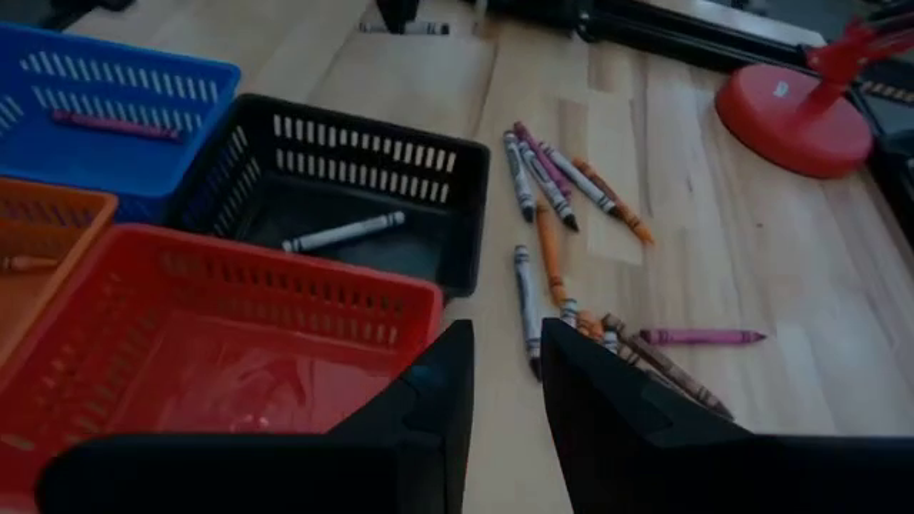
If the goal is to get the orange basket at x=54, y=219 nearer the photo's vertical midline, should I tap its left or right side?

Left

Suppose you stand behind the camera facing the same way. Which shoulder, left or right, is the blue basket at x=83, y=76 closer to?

Left

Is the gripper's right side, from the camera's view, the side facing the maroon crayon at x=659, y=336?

Yes

